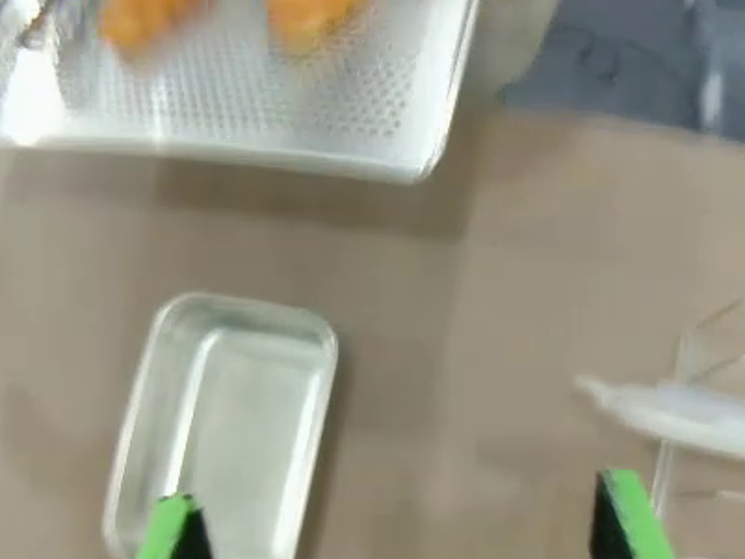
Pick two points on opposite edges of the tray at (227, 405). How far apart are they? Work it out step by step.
Physical span ≈ 12.8 cm
Edge pixels: (123, 427), (312, 467)
Span in pixels = √((312 − 123)² + (467 − 427)²) = 193 px
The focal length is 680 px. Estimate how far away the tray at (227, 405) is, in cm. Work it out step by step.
Distance from the camera = focal length × physical span ÷ span in pixels = 680 × 12.8 ÷ 193 = 45.1 cm
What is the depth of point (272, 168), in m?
0.498
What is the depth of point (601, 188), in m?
0.465
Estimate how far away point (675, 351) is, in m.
0.433
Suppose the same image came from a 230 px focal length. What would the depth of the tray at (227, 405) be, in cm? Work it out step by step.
Distance from the camera = focal length × physical span ÷ span in pixels = 230 × 12.8 ÷ 193 = 15.3 cm
